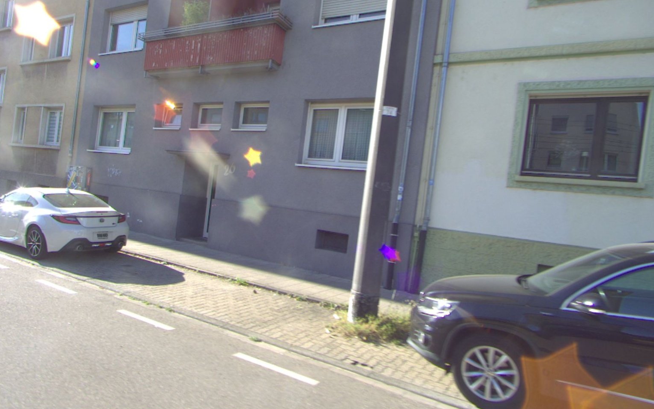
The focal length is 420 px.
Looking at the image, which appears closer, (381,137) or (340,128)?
(381,137)

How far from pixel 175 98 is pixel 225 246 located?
452 cm

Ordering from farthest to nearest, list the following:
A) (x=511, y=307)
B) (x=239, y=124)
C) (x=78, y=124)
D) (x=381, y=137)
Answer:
(x=78, y=124), (x=239, y=124), (x=381, y=137), (x=511, y=307)

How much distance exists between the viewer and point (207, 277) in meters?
7.95

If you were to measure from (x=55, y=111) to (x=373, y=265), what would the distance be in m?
15.2

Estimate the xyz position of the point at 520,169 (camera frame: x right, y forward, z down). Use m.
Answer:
(3.45, 7.83, -0.60)

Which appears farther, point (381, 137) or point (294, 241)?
point (294, 241)

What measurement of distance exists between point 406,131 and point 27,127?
15.4 meters

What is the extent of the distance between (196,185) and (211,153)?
1886mm

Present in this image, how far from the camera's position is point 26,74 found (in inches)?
645

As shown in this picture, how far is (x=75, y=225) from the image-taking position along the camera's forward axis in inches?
305

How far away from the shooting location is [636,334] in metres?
3.43

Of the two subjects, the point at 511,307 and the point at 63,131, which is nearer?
the point at 511,307

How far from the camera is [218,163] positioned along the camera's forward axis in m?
11.1

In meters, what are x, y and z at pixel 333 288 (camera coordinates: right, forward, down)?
(0.12, 8.11, 1.55)

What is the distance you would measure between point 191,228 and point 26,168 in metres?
8.92

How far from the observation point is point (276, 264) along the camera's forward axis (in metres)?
9.85

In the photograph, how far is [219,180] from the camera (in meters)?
11.0

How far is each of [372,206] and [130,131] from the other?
10846 millimetres

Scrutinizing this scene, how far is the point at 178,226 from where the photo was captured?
1158 centimetres

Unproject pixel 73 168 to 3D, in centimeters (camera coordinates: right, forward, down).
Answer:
(-878, 1417, -122)

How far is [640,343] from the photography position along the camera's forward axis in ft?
11.1

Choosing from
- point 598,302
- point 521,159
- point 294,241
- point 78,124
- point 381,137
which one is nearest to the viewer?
point 598,302
